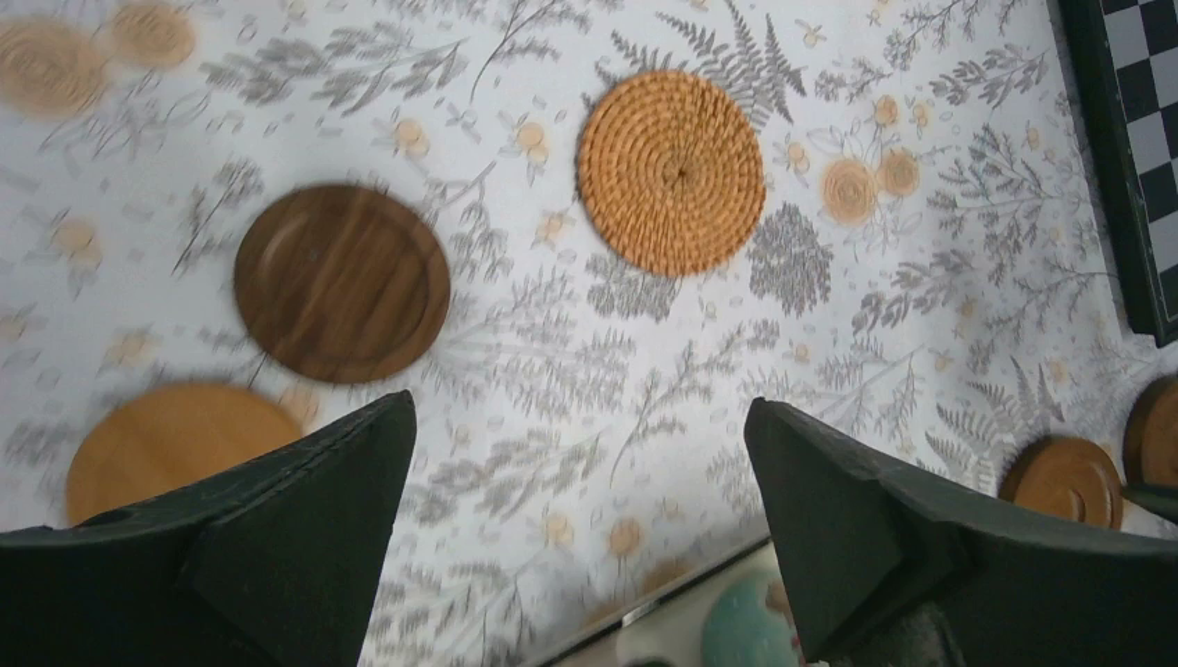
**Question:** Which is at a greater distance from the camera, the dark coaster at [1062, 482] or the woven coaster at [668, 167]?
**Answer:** The dark coaster

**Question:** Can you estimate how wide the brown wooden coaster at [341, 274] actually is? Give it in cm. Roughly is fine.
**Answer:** About 9 centimeters

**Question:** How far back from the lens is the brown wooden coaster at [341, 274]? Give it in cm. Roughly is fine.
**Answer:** About 26 centimeters

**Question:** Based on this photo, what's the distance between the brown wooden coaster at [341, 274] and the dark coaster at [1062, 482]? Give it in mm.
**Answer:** About 475 millimeters

